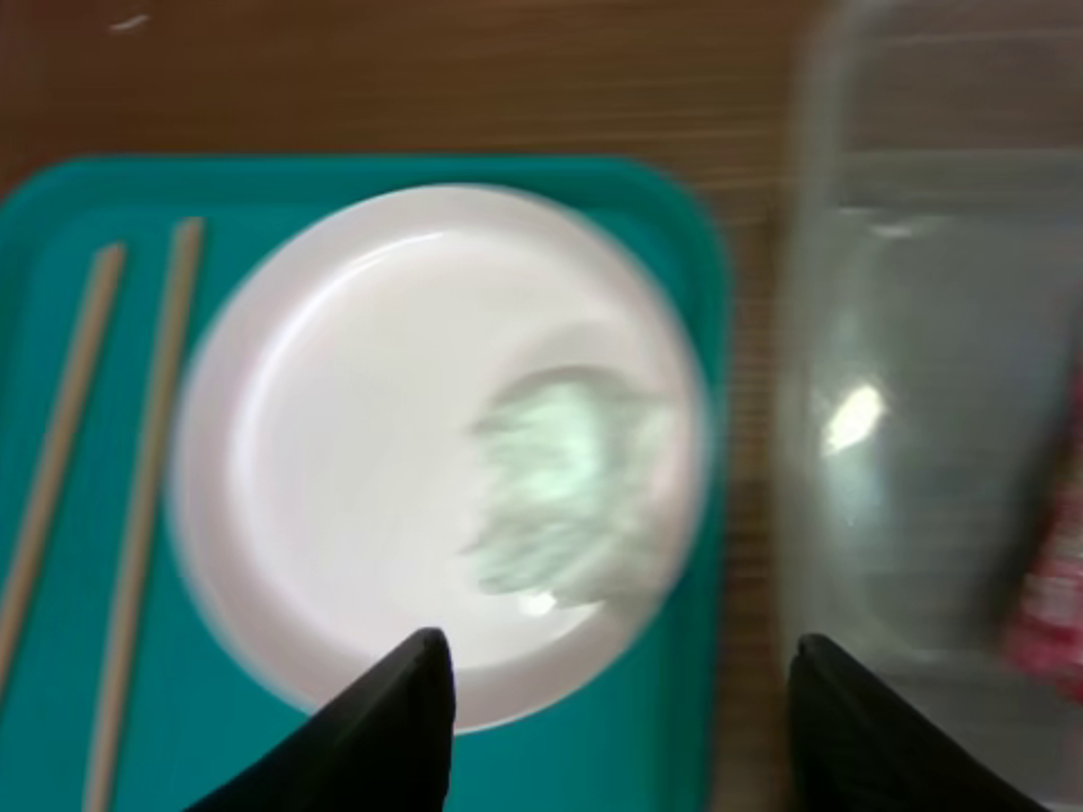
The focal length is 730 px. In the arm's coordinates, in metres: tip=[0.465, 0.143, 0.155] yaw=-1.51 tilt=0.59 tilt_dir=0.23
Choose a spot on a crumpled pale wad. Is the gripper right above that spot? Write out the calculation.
Crumpled pale wad: pixel (556, 488)
Where the gripper would land: (668, 582)
Offset right in the picture ≈ -0.039 m
Offset up in the picture ≈ 0.030 m
Picture right, in the arm's axes = (cos(yaw), sin(yaw)) = (cos(-1.51), sin(-1.51)) = (0.061, -0.998)
Picture up, in the arm's axes = (-sin(yaw), cos(yaw)) = (0.998, 0.061)
Move = offset right × picture right + offset up × picture up = -0.039 × (0.061, -0.998) + 0.030 × (0.998, 0.061) = (0.028, 0.041) m
Goal = tip + move = (0.465, 0.143) + (0.028, 0.041) = (0.493, 0.184) m
Distance to move = √(0.028² + 0.041²) = 0.050 m
Lined up (within 0.02 m)? 0.050 ≥ 0.02, so no
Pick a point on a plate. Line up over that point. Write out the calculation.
Plate: pixel (353, 359)
Where the gripper would land: (668, 582)
Offset right in the picture ≈ -0.118 m
Offset up in the picture ≈ 0.077 m
Picture right, in the arm's axes = (cos(yaw), sin(yaw)) = (cos(-1.51), sin(-1.51)) = (0.061, -0.998)
Picture up, in the arm's axes = (-sin(yaw), cos(yaw)) = (0.998, 0.061)
Move = offset right × picture right + offset up × picture up = -0.118 × (0.061, -0.998) + 0.077 × (0.998, 0.061) = (0.070, 0.122) m
Goal = tip + move = (0.465, 0.143) + (0.070, 0.122) = (0.535, 0.265) m
Distance to move = √(0.070² + 0.122²) = 0.141 m
Lined up before moving (within 0.02 m)? 0.141 ≥ 0.02, so no
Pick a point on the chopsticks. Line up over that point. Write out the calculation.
Chopsticks: pixel (41, 497)
Where the gripper would land: (668, 582)
Offset right in the picture ≈ -0.247 m
Offset up in the picture ≈ 0.027 m
Picture right, in the arm's axes = (cos(yaw), sin(yaw)) = (cos(-1.51), sin(-1.51)) = (0.061, -0.998)
Picture up, in the arm's axes = (-sin(yaw), cos(yaw)) = (0.998, 0.061)
Move = offset right × picture right + offset up × picture up = -0.247 × (0.061, -0.998) + 0.027 × (0.998, 0.061) = (0.012, 0.248) m
Goal = tip + move = (0.465, 0.143) + (0.012, 0.248) = (0.477, 0.391) m
Distance to move = √(0.012² + 0.248²) = 0.248 m
Lined up before moving (within 0.02 m)? 0.248 ≥ 0.02, so no
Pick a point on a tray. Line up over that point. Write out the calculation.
Tray: pixel (37, 204)
Where the gripper would land: (668, 582)
Offset right in the picture ≈ -0.260 m
Offset up in the picture ≈ 0.147 m
Picture right, in the arm's axes = (cos(yaw), sin(yaw)) = (cos(-1.51), sin(-1.51)) = (0.061, -0.998)
Picture up, in the arm's axes = (-sin(yaw), cos(yaw)) = (0.998, 0.061)
Move = offset right × picture right + offset up × picture up = -0.260 × (0.061, -0.998) + 0.147 × (0.998, 0.061) = (0.131, 0.268) m
Goal = tip + move = (0.465, 0.143) + (0.131, 0.268) = (0.596, 0.411) m
Distance to move = √(0.131² + 0.268²) = 0.298 m
Lined up before moving (within 0.02 m)? 0.298 ≥ 0.02, so no
